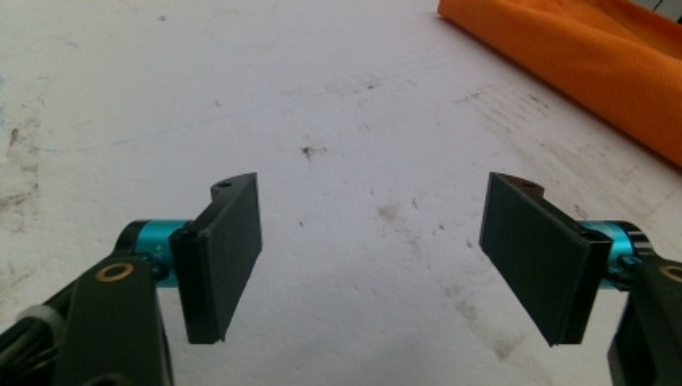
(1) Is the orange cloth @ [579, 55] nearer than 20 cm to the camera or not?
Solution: no
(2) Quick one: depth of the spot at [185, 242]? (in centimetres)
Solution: ~6.7 cm
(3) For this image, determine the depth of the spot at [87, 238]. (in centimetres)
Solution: ~12.8 cm
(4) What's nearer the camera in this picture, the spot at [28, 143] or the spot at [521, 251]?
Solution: the spot at [521, 251]
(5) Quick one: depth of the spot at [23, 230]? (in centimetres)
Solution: ~12.5 cm
